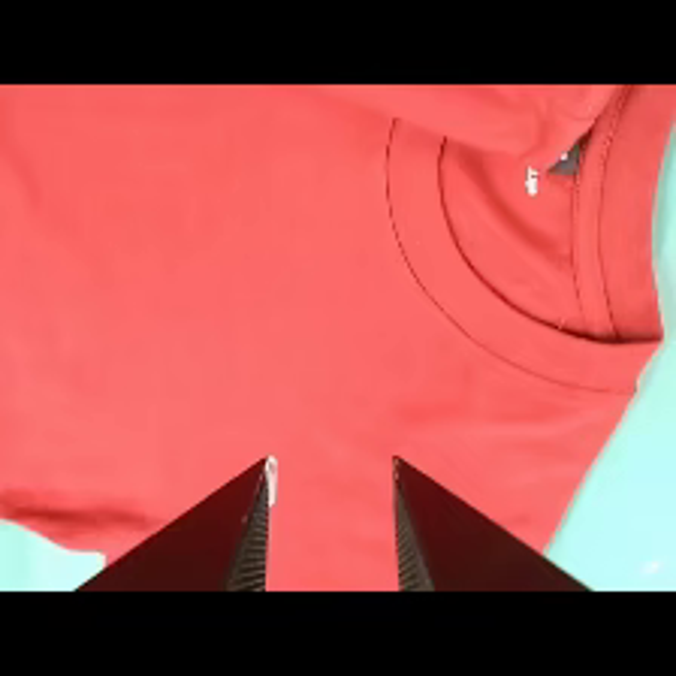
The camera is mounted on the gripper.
Please report the distance between the lens and point (164,408). Report lengths in meters.
Answer:
0.370 m.
Given point (363,224) and point (101,550), return the one closer to the camera.
Answer:
Point (363,224).
Give the depth of point (164,430) relative to the camera. Report lengths in meters.
Answer:
0.375 m.
point (52,330) vs point (321,227), which is further away
Answer:
Point (52,330).
What distance is point (620,215) from the camera at (meters)?
Answer:
0.285 m.
